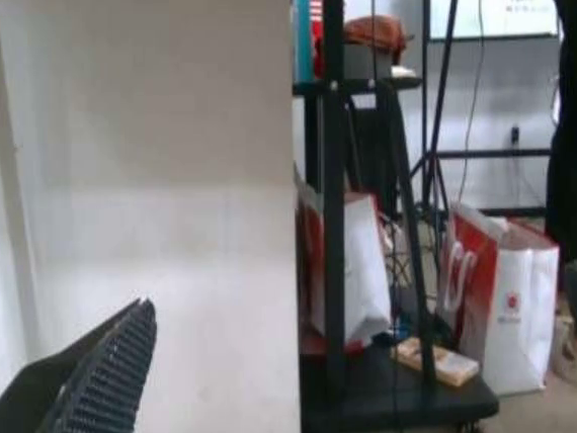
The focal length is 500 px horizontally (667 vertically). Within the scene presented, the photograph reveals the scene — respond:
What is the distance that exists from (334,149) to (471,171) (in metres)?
2.202

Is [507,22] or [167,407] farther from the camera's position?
[507,22]

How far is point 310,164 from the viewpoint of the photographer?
1252mm

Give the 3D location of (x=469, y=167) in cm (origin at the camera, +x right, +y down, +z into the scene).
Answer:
(108.5, -21.7, 289.4)

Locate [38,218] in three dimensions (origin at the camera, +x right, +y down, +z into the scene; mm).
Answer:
(-404, 3, 823)

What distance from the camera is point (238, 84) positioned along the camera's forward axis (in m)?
0.808

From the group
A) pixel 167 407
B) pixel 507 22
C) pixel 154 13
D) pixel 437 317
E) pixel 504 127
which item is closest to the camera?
pixel 154 13

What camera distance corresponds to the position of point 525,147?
2.952 m

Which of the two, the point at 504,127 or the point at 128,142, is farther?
the point at 504,127

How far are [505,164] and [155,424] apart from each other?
8.506ft

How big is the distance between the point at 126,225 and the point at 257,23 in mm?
327

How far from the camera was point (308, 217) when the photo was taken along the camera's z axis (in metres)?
1.135

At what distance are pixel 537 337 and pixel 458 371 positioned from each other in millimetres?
241

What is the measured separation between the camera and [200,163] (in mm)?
821

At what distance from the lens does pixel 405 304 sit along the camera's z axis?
142.9 cm

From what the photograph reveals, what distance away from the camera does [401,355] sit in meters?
1.142

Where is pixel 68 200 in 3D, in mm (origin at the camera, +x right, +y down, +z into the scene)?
(-355, -18, 821)

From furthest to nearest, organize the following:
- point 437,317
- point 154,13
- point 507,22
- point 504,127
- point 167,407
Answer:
point 504,127
point 507,22
point 437,317
point 167,407
point 154,13

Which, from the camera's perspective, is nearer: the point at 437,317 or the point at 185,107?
the point at 185,107

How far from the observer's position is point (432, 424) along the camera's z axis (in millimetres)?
967

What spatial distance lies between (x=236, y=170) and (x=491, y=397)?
0.638 m

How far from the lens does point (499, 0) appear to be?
2582mm

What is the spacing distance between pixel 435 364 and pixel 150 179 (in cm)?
67.4
